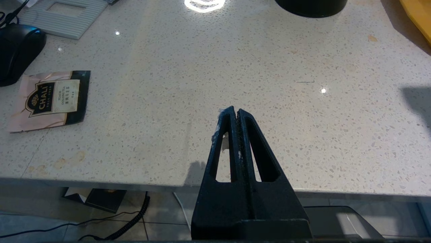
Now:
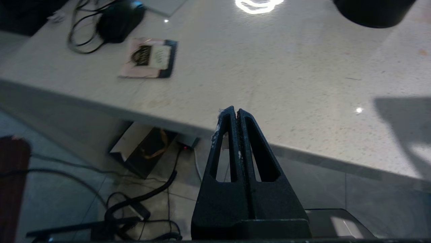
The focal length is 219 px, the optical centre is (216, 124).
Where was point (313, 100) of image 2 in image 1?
[264, 118]
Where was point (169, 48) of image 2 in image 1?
[77, 82]
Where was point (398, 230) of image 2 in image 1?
[379, 206]
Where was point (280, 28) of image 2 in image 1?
[214, 33]
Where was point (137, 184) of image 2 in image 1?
[107, 221]
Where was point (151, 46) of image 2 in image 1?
[52, 84]
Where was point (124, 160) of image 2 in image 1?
[84, 200]
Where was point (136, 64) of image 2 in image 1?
[33, 112]
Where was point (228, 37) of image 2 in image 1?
[153, 55]
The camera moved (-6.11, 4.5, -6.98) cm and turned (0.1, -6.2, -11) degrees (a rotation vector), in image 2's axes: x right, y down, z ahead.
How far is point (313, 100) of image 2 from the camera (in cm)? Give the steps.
Match in image 1: (264, 118)
Lens distortion: small
Corrected for the turn = (264, 118) rotated by (-0.1, 6.2, 11) degrees = (290, 130)
Disparity in y = 130 − 100 = 30 px
Pixels from centre = 130 − 124 = 6 px
Depth = (focal length × move down − pixels from centre × move ahead) ÷ disparity = (219 × 4.5 − 6 × (-6.98)) ÷ 30 = (985.5 − (-41.88)) ÷ 30 = 1027.38 ÷ 30 = 34.2 cm
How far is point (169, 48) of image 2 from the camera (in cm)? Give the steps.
Match in image 1: (77, 82)
Lens distortion: small
Corrected for the turn = (77, 82) rotated by (-0.1, 6.2, 11) degrees = (118, 63)
Disparity in x = 118 − 169 = -51 px
Pixels from centre = 118 − 216 = -98 px
Depth = (focal length × move right − pixels from centre × move ahead) ÷ disparity = (219 × (-6.11) − (-98) × (-6.98)) ÷ (-51) = (-1338.09 − 684.04) ÷ (-51) = -2022.13 ÷ (-51) = 39.6 cm
